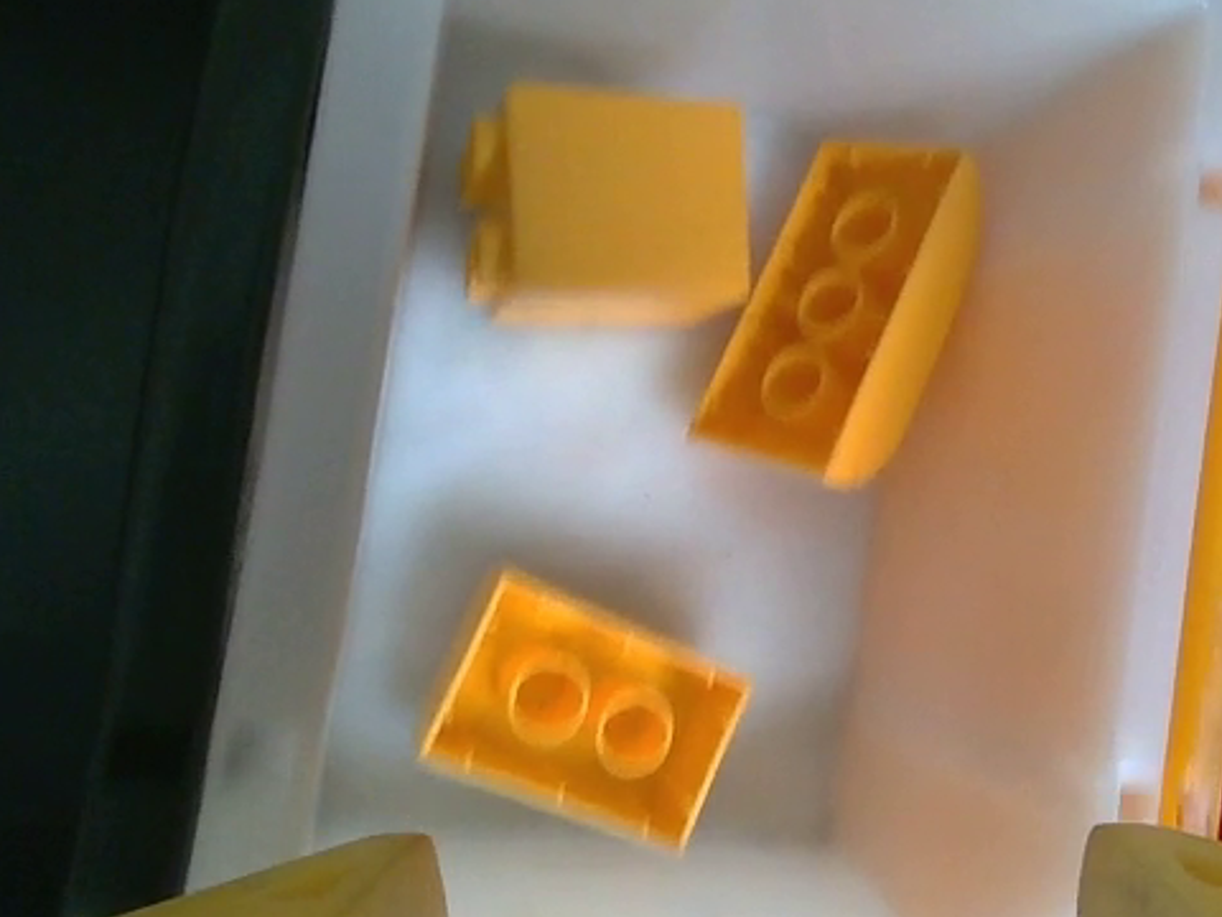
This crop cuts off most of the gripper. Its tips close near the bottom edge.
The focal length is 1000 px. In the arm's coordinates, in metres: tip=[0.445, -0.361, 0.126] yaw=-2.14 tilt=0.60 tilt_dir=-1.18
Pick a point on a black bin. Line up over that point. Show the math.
Black bin: at (75, 406)
Spot straight below the gripper: (592, 733)
Error right in the image ~ -0.079 m
Error up in the image ~ 0.054 m
Image right, in the arm's axes = (cos(yaw), sin(yaw)) = (cos(-2.14), sin(-2.14)) = (-0.539, -0.842)
Image up, in the arm's axes = (-sin(yaw), cos(yaw)) = (0.842, -0.539)
Move = error right * image right + error up * image up = -0.079 * (-0.539, -0.842) + 0.054 * (0.842, -0.539) = (0.088, 0.037) m
New position = tip + move = (0.445, -0.361) + (0.088, 0.037) = (0.533, -0.324) m
Distance to move = sqrt(0.088**2 + 0.037**2) = 0.095 m
Lined up already (within 0.02 m)? 0.095 >= 0.02, so no
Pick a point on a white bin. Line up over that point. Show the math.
White bin: at (1017, 536)
Spot straight below the gripper: (592, 733)
Error right in the image ~ 0.064 m
Error up in the image ~ 0.032 m
Image right, in the arm's axes = (cos(yaw), sin(yaw)) = (cos(-2.14), sin(-2.14)) = (-0.539, -0.842)
Image up, in the arm's axes = (-sin(yaw), cos(yaw)) = (0.842, -0.539)
Move = error right * image right + error up * image up = 0.064 * (-0.539, -0.842) + 0.032 * (0.842, -0.539) = (-0.008, -0.071) m
New position = tip + move = (0.445, -0.361) + (-0.008, -0.071) = (0.437, -0.432) m
Distance to move = sqrt((-0.008)**2 + (-0.071)**2) = 0.071 m
Lined up already (within 0.02 m)? 0.071 >= 0.02, so no
